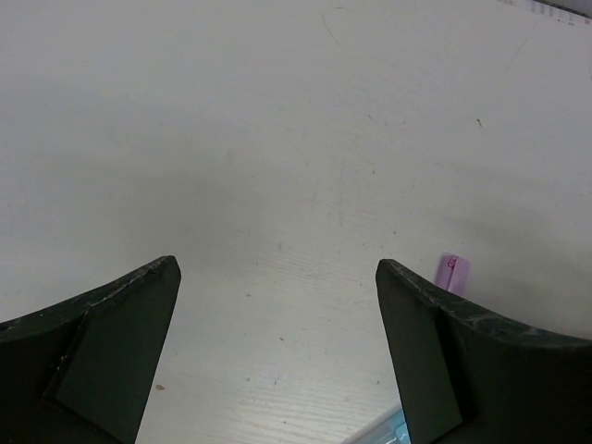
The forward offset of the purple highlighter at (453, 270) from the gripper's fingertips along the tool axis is 10.9 centimetres.
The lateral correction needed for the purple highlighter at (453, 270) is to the right.
